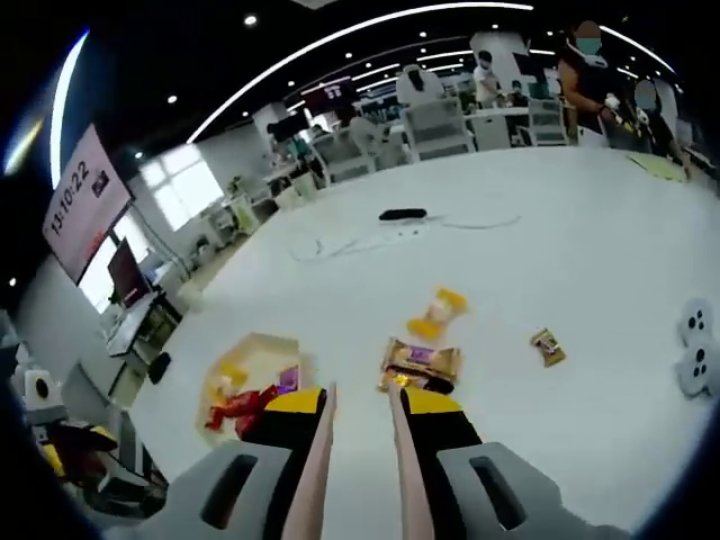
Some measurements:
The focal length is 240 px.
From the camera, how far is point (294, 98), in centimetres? roughly 469.3 cm
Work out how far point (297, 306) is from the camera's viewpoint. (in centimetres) roughly 41.9 cm
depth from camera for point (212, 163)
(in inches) roughly 162.7 in
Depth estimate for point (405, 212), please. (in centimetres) roughly 51.5 cm
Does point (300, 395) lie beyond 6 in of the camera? no
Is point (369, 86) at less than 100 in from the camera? no
